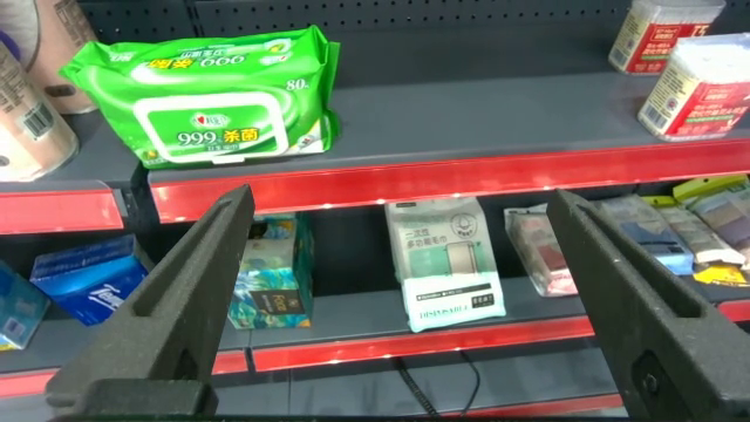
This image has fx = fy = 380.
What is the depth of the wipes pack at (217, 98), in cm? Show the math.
Real size ≈ 19.1 cm
Edges: (99, 108), (332, 90)
Size in the image = √((332 − 99)² + (108 − 90)²) = 234 px
Distance = focal length × real size / size in the image = 380 × 19.1 / 234 = 31.0 cm
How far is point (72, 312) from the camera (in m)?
0.746
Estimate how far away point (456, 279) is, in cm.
68.4
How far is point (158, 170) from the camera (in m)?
0.373
